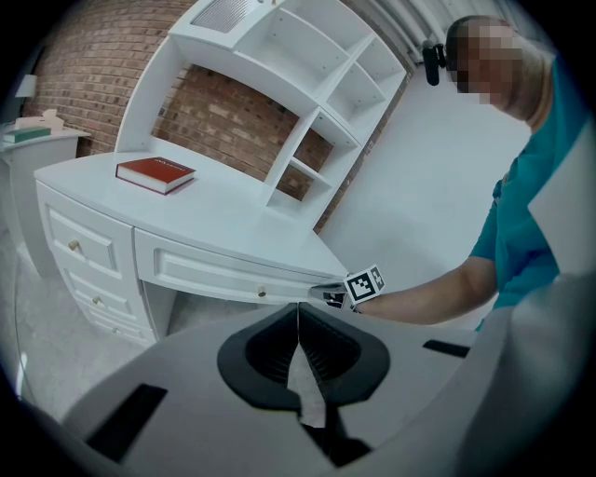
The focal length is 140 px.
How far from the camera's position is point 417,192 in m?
0.637

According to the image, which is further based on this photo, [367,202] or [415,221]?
[367,202]

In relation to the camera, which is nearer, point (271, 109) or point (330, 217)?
point (271, 109)

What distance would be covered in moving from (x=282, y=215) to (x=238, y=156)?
45.2 centimetres

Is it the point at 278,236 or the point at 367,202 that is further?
the point at 367,202

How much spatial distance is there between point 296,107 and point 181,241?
751 mm

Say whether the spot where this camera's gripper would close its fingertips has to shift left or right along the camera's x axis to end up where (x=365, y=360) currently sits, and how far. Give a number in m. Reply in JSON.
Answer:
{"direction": "right", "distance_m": 0.018}

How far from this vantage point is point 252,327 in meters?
0.065

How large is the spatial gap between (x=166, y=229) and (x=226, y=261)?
0.136m

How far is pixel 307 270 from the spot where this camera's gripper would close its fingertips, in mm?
263

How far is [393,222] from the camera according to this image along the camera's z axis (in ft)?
2.402

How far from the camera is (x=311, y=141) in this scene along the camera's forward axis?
784 mm

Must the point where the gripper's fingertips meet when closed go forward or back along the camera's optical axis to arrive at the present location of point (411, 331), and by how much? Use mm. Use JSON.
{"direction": "back", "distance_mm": 60}

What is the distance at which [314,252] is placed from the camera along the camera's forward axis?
0.493m

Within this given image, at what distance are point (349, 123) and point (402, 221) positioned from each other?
26.02 inches

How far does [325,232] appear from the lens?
115.0cm

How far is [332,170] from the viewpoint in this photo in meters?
0.716

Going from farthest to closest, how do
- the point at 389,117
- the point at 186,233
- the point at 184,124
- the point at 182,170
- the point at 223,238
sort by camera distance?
the point at 389,117
the point at 184,124
the point at 182,170
the point at 223,238
the point at 186,233

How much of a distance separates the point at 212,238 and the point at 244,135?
70.2 centimetres

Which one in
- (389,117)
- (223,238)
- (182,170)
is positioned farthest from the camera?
(389,117)

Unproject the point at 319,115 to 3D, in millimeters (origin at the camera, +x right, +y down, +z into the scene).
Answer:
(96, -525, 489)

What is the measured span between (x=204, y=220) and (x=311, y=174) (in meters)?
0.520

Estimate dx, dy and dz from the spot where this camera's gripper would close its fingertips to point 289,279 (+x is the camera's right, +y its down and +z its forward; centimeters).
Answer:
(-3.2, 6.7, 27.3)

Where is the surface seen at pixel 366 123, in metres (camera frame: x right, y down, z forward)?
(0.363, -0.600, 0.579)

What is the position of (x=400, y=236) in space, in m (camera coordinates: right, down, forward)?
(0.574, -0.005, 0.681)

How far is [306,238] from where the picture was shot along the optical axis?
58.1cm

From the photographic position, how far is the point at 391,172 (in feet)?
2.580
